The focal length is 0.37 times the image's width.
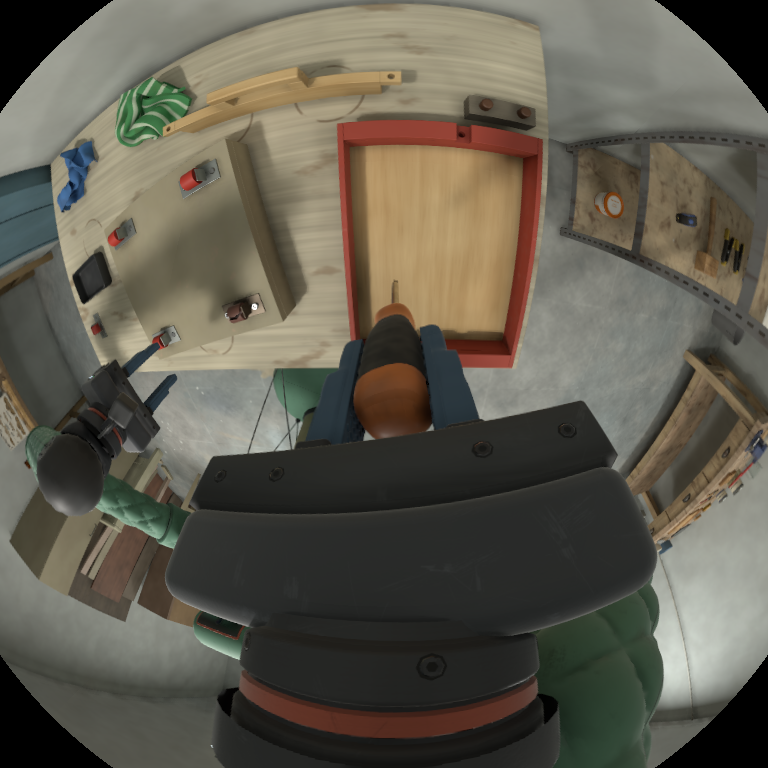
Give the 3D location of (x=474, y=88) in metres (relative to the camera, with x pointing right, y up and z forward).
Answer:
(0.132, 0.431, 0.235)

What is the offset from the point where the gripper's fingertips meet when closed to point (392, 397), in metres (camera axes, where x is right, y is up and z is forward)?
(-0.003, -0.024, -0.051)

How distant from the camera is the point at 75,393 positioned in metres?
1.66

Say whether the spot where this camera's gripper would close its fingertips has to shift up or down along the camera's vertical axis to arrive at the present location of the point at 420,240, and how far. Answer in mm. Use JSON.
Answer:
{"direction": "up", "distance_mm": 197}

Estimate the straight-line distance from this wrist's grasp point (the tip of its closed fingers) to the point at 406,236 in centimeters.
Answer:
30.9

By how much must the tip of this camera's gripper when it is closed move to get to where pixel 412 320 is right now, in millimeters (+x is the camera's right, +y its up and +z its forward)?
(12, 21, 23)

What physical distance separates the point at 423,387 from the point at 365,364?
2.9 centimetres

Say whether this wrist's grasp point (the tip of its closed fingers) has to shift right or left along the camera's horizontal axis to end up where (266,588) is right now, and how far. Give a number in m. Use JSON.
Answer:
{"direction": "left", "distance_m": 0.028}

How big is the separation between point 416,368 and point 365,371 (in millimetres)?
20

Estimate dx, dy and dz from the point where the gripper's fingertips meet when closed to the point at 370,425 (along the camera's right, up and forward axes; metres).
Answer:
(-0.011, -0.035, -0.045)

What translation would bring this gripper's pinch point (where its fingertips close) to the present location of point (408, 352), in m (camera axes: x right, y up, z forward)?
(0.004, -0.006, -0.035)

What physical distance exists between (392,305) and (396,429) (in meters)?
0.09

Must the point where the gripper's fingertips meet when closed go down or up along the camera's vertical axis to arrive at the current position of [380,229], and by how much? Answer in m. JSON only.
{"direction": "up", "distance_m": 0.211}

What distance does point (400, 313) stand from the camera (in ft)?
0.53

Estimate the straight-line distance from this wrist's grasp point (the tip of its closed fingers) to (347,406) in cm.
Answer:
5.8

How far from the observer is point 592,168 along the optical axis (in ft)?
2.31

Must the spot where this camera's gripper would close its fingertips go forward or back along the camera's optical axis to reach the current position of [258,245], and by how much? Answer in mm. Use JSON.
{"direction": "forward", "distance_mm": 193}

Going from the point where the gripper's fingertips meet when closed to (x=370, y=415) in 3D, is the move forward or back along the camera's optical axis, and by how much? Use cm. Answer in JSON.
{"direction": "back", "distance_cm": 4.7}

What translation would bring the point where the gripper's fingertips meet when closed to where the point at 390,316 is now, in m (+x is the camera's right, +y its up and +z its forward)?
(-0.002, 0.019, 0.007)

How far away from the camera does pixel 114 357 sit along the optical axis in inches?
21.17
